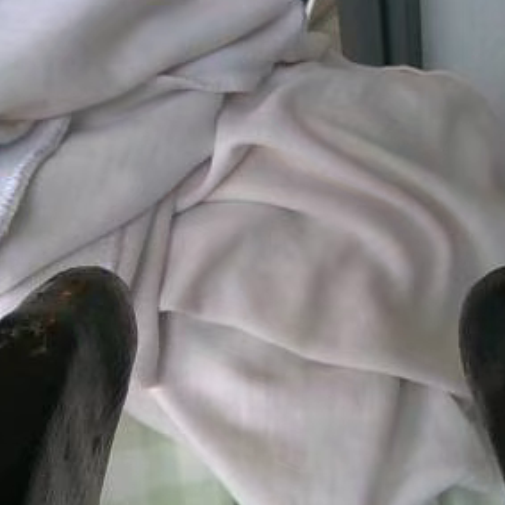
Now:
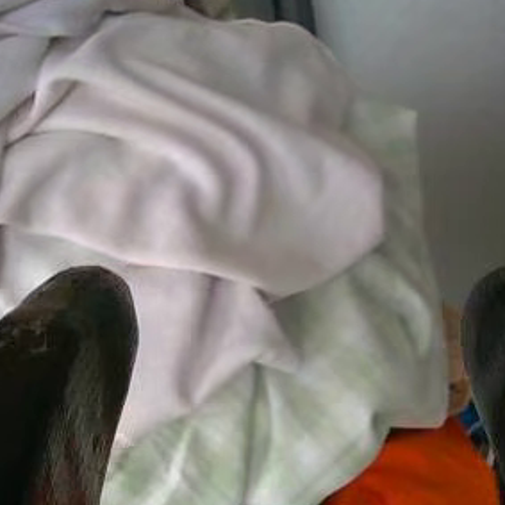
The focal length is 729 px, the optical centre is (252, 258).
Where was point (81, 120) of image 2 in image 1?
[258, 190]
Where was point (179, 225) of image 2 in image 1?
[367, 317]
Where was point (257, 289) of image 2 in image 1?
[453, 396]
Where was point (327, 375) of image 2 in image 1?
out of view
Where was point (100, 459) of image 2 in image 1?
on the gripper
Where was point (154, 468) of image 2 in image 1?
out of view
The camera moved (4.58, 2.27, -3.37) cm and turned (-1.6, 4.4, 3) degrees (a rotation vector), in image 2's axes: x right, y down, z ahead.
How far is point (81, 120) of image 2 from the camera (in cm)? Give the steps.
In image 1: (258, 190)
Lens distortion: small
With the camera's turn undone = (258, 190) rotated by (1.6, -4.4, -3) degrees = (198, 170)
Parallax in x = 198 - 81 = 117 px
Pixels from centre = 198 - 252 = -54 px
Depth = (focal length × move right - pixels from centre × move ahead) / parallax = (729 × 4.58 - (-54) × (-3.37)) / 117 = (3338.82 - 181.98) / 117 = 3156.84 / 117 = 27.0 cm
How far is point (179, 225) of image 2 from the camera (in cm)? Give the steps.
In image 1: (367, 317)
Lens distortion: small
With the camera's turn undone = (367, 317) rotated by (1.6, -4.4, -3) degrees = (312, 292)
Parallax in x = 312 - 179 = 133 px
Pixels from centre = 312 - 252 = 60 px
Depth = (focal length × move right - pixels from centre × move ahead) / parallax = (729 × 4.58 - 60 × (-3.37)) / 133 = (3338.82 - (-202.2)) / 133 = 3541.02 / 133 = 26.6 cm
